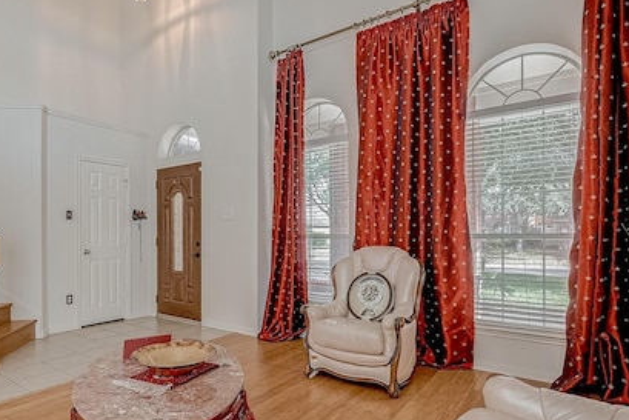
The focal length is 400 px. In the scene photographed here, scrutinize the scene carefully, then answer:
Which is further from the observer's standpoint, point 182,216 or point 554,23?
point 182,216

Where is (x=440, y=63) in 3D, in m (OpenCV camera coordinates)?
(1.02, -1.21, 3.64)

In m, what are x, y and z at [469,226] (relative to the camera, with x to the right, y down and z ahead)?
(1.28, 0.16, 3.64)

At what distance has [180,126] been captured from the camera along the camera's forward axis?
17.4 feet

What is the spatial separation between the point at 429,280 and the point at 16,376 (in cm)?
355

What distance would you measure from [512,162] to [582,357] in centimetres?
156

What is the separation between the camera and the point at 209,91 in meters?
4.91

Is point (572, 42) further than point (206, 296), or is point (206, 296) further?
point (206, 296)

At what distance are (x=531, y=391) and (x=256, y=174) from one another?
11.1 ft

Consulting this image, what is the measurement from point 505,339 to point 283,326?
2043 millimetres

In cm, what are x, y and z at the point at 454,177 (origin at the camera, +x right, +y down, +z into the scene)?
(113, -25, 357)

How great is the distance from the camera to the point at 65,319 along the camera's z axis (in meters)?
4.31

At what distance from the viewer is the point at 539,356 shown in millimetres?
3380

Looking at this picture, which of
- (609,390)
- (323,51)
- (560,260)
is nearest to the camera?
(609,390)

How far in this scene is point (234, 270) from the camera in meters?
4.62

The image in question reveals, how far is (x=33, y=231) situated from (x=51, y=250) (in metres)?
0.28

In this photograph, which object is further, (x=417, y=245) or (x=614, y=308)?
(x=417, y=245)

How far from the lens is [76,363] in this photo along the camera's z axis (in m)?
3.28

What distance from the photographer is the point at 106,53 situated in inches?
229

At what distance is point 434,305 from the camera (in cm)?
360

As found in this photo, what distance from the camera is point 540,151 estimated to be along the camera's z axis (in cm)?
354

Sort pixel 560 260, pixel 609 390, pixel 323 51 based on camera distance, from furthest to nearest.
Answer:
pixel 323 51, pixel 560 260, pixel 609 390

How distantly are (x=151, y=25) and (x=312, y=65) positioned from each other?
272cm
